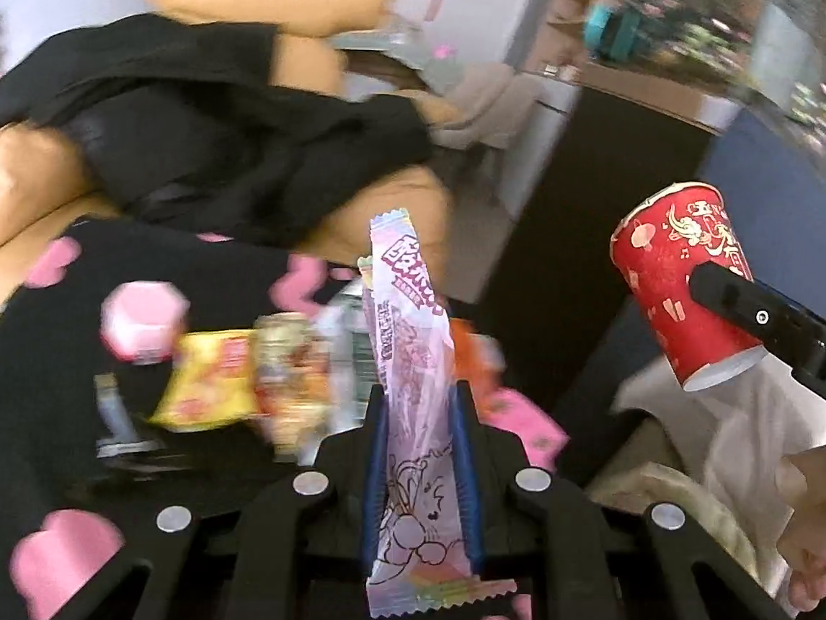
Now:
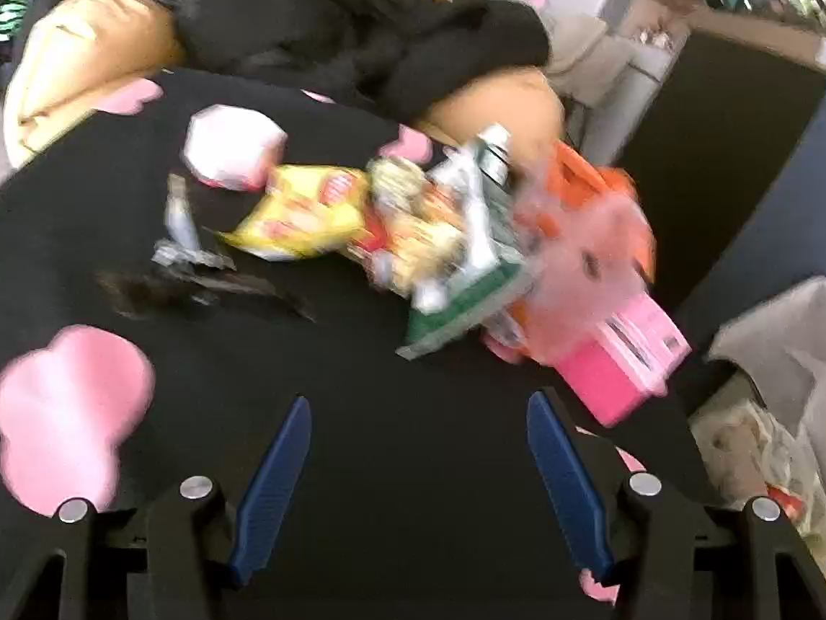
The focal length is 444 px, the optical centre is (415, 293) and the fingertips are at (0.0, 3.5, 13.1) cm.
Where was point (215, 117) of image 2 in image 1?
[124, 296]
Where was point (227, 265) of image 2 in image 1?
[158, 446]
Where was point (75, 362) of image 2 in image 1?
[65, 538]
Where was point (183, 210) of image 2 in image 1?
[116, 404]
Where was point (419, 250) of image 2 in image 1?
[295, 425]
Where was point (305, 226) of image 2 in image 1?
[211, 402]
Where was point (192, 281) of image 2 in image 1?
[133, 469]
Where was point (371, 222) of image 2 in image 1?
[259, 397]
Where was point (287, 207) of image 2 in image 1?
[195, 383]
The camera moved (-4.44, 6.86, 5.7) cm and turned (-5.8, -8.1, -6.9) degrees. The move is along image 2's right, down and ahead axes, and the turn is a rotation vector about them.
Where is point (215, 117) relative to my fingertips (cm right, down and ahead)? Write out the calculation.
Match in image 1: (124, 296)
Lens distortion: too large to triangulate
Depth by eye ≈ 26.9 cm
Right of the camera ≈ -14.0 cm
Down from the camera ≈ -12.3 cm
Offset = (right, down, depth) - fingertips = (-14.0, -12.3, 26.9) - (0.0, 3.5, 13.1) = (-14.0, -15.8, 13.8) cm
Between the fingers? no
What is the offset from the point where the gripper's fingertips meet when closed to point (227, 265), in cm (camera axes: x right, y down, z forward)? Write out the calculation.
Match in image 1: (158, 446)
Lens distortion: too large to triangulate
Depth by eye ≈ 21.5 cm
Right of the camera ≈ -9.8 cm
Down from the camera ≈ -1.5 cm
Offset = (right, down, depth) - fingertips = (-9.8, -1.5, 21.5) - (0.0, 3.5, 13.1) = (-9.8, -5.0, 8.4) cm
Between the fingers? no
